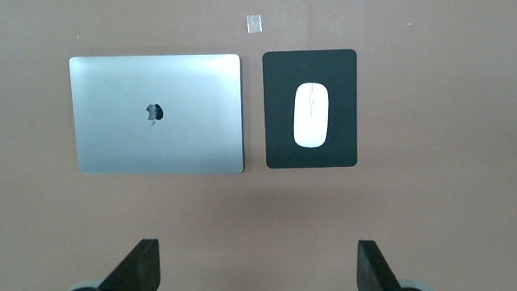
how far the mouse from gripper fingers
Measured from the fingertips, the mouse is 0.444 metres away.

